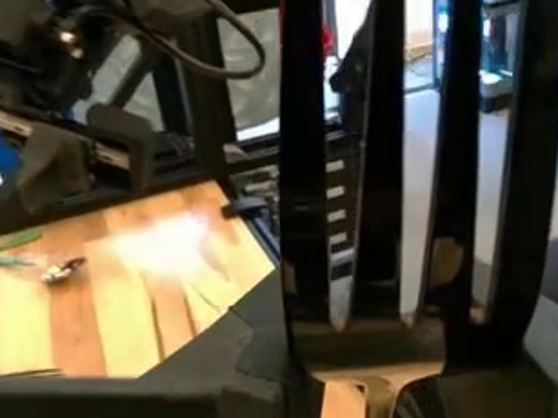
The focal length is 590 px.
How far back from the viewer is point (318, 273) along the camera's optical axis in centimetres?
7.5

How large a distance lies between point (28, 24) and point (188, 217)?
47.1cm

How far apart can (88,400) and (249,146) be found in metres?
0.916

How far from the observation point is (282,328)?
76mm

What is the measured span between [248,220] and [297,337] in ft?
2.354

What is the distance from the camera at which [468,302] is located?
7.4 centimetres

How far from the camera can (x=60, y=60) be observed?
1.248ft

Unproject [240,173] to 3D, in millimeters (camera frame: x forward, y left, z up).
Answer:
(911, 57, 56)

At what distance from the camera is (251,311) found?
80mm

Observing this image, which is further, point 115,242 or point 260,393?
point 115,242

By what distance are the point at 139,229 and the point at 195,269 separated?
0.447 feet

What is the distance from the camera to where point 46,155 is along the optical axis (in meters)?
0.377

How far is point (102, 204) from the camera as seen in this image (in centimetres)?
85.9

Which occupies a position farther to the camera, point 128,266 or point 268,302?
point 128,266

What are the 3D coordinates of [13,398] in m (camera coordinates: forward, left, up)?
(0.037, 0.016, -0.011)

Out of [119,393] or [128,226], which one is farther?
[128,226]

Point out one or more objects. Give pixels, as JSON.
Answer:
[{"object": "gold fork", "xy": [368, 349]}]

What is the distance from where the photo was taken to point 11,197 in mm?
389
